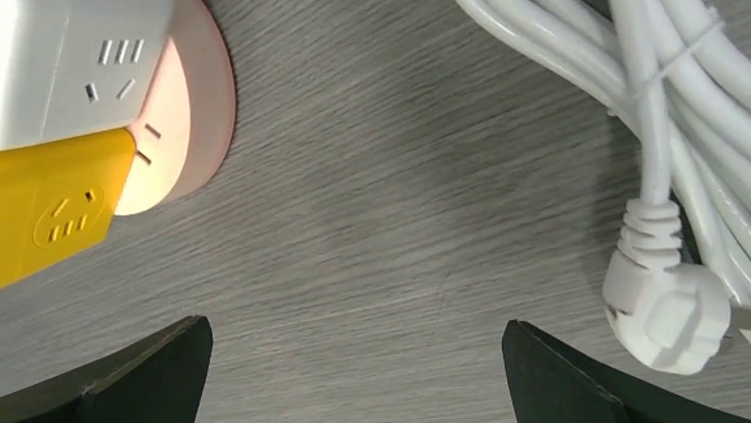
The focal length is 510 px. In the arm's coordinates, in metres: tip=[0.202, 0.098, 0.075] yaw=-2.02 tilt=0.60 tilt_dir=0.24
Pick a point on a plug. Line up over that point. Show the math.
Plug: at (666, 304)
Spot straight below the gripper: (419, 255)
Error right in the picture ≈ 0.083 m
Error up in the picture ≈ 0.010 m (as if seen from straight overhead; perspective puts the point's pixel below the landing spot)
Picture right, in the arm's axes = (cos(yaw), sin(yaw)) = (cos(-2.02), sin(-2.02)) = (-0.434, -0.901)
Picture up, in the arm's axes = (-sin(yaw), cos(yaw)) = (0.901, -0.434)
Move = error right × picture right + error up × picture up = 0.083 × (-0.434, -0.901) + 0.010 × (0.901, -0.434) = (-0.027, -0.079) m
Target = tip + move = (0.202, 0.098) + (-0.027, -0.079) = (0.175, 0.019) m
Distance to move = √((-0.027)² + (-0.079)²) = 0.083 m
Lined up before moving (within 0.02 m)? 0.083 ≥ 0.02, so no
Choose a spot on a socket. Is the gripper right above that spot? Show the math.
Socket: at (183, 128)
Spot straight below the gripper: (419, 255)
Error right in the picture ≈ -0.082 m
Error up in the picture ≈ 0.047 m
Picture right, in the arm's axes = (cos(yaw), sin(yaw)) = (cos(-2.02), sin(-2.02)) = (-0.434, -0.901)
Picture up, in the arm's axes = (-sin(yaw), cos(yaw)) = (0.901, -0.434)
Move = error right × picture right + error up × picture up = -0.082 × (-0.434, -0.901) + 0.047 × (0.901, -0.434) = (0.078, 0.053) m
Target = tip + move = (0.202, 0.098) + (0.078, 0.053) = (0.280, 0.151) m
Distance to move = √(0.078² + 0.053²) = 0.094 m
Lined up (within 0.02 m)? 0.094 ≥ 0.02, so no
